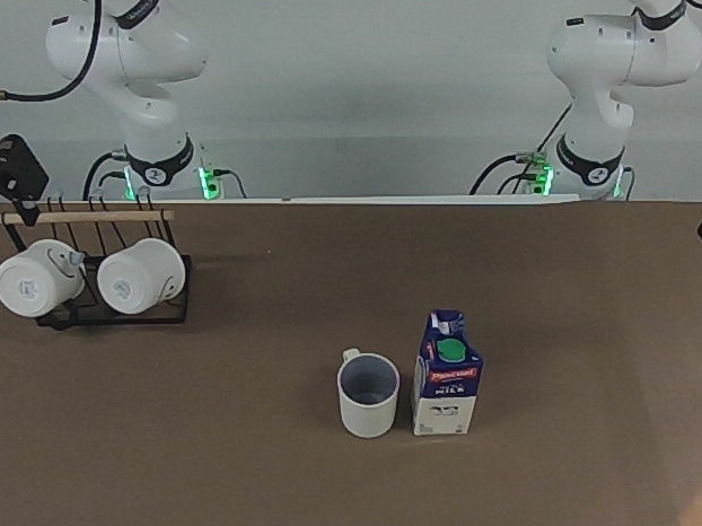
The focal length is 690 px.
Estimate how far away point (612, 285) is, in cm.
113.9
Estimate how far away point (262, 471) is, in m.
0.943
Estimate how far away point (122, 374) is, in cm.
102.7
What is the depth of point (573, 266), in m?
1.168
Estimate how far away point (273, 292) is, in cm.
112.9
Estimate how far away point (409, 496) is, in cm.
92.4
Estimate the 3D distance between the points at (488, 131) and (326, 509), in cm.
132.2
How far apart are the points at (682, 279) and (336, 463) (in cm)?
65.3
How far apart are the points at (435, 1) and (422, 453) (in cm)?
112.6
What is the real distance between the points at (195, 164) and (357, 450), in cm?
69.2
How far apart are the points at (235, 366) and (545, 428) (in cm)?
46.5
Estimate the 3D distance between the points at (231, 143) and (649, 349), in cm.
129.1
